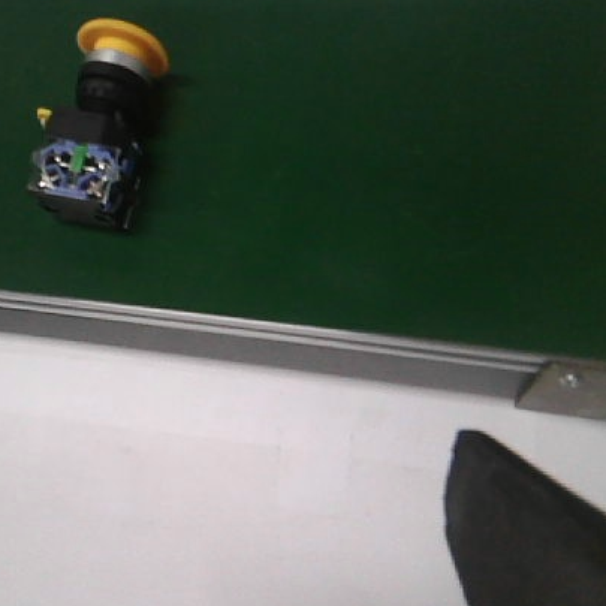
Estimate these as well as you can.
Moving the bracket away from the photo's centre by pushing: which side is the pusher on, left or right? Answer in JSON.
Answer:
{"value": "left"}
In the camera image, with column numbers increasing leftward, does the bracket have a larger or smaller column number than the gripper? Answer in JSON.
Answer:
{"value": "smaller"}
